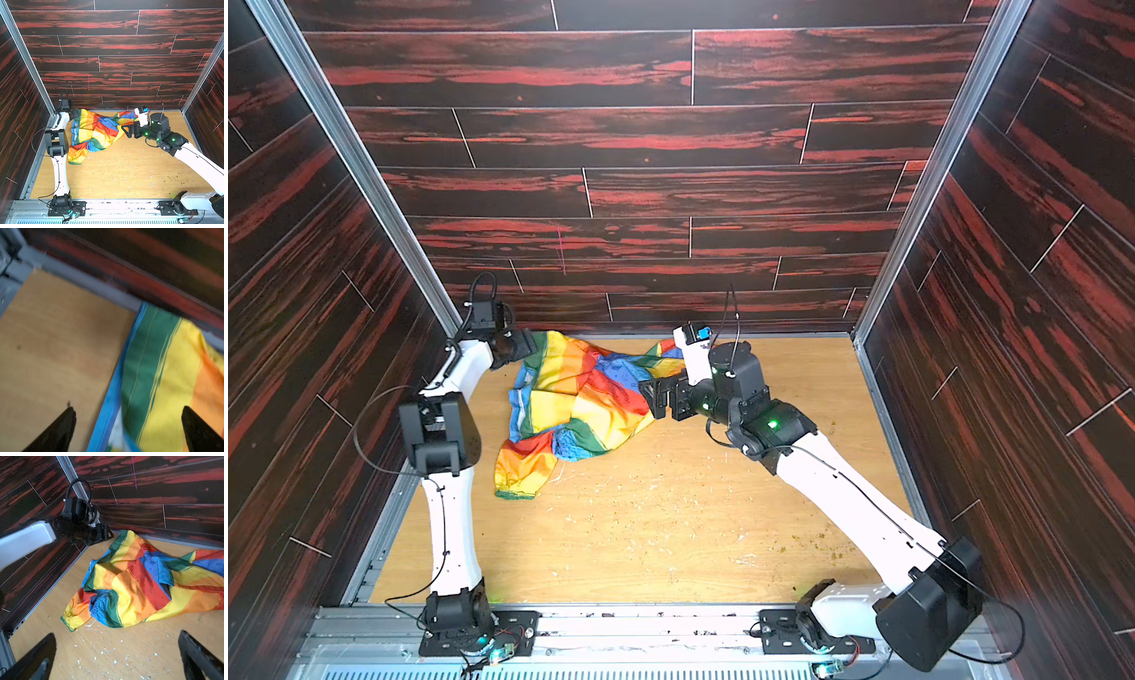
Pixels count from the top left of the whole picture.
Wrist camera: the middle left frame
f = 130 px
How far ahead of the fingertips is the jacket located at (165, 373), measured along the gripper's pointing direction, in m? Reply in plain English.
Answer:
Depth-wise, along the approach, the jacket located at (165, 373) lies in front of the fingers by 0.07 m.
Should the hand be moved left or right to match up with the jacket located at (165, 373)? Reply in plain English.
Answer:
Relative to the gripper, the jacket located at (165, 373) is on the right.
